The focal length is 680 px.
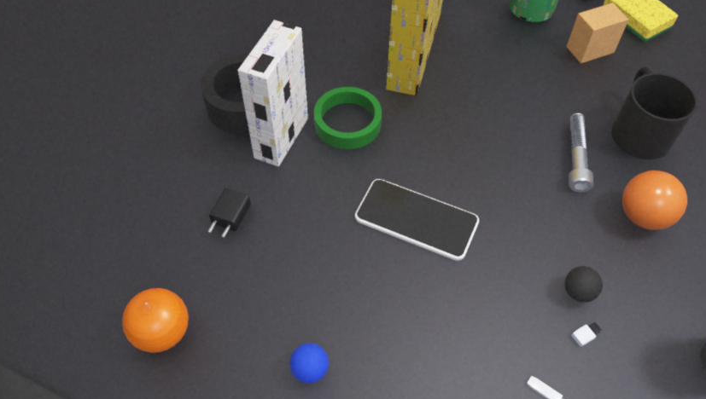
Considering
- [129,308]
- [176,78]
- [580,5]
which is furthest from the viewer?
[580,5]

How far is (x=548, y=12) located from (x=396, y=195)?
42.5 cm

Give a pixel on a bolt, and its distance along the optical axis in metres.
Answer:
(580, 170), 0.889 metres

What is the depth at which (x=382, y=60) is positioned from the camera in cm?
104.1

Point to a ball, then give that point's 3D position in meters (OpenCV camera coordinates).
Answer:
(583, 284), at (0.266, 0.098, 0.786)

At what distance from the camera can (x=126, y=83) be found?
3.315 ft

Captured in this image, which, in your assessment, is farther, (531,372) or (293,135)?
(293,135)

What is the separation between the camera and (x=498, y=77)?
102.3 cm

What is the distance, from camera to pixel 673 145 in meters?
0.931

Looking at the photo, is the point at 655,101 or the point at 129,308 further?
the point at 655,101

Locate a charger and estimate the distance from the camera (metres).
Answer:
(229, 211), 0.858 metres

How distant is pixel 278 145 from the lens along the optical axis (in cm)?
89.7

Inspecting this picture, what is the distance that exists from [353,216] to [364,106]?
0.617 ft

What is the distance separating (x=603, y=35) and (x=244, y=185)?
57.0 centimetres

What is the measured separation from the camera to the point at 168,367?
76.7 cm

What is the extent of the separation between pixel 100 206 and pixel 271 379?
0.331 m

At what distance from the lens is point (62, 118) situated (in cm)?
97.2

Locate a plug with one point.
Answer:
[586,333]

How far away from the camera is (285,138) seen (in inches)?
35.94

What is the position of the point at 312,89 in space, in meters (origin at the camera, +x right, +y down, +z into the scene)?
(-0.059, -0.164, 1.006)

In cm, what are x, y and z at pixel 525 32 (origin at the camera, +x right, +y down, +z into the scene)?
(27.3, -26.4, 107.7)
